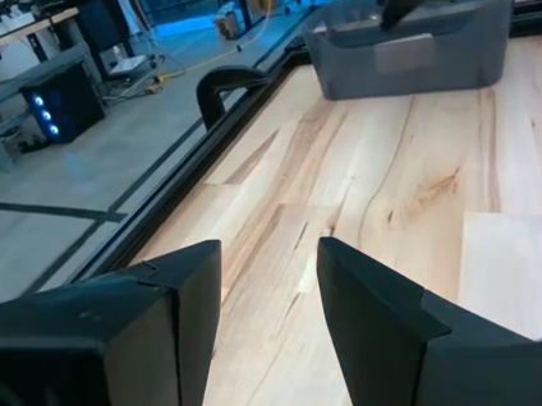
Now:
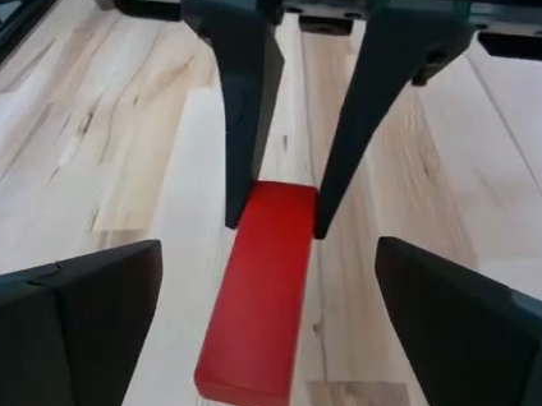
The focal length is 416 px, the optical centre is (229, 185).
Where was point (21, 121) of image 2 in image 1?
[249, 222]
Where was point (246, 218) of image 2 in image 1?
moved
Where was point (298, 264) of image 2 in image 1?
out of view
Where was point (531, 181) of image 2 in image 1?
out of view
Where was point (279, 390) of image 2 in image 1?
out of view
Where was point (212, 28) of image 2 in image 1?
moved
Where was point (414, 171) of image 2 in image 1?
out of view
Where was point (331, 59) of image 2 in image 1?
out of view
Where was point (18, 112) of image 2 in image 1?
[245, 210]
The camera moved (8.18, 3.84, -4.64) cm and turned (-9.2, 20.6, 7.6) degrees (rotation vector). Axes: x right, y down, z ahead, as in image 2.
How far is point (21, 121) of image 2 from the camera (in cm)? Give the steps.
In image 1: (249, 222)
Lens distortion: small
Corrected for the turn = (249, 222) rotated by (9.2, -20.6, -7.6) degrees = (96, 162)
Disparity in x = 96 - 21 = 75 px
Pixels from centre = 96 - 229 = -133 px
Depth = (focal length · move right - pixels from centre · move ahead) / disparity = (416 · 8.18 - (-133) · (-4.64)) / 75 = (3402.88 - 617.12) / 75 = 2785.76 / 75 = 37.1 cm
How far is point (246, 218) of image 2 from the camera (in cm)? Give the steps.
In image 1: it moved, so can't triangulate
Depth by eye ≈ 14.3 cm
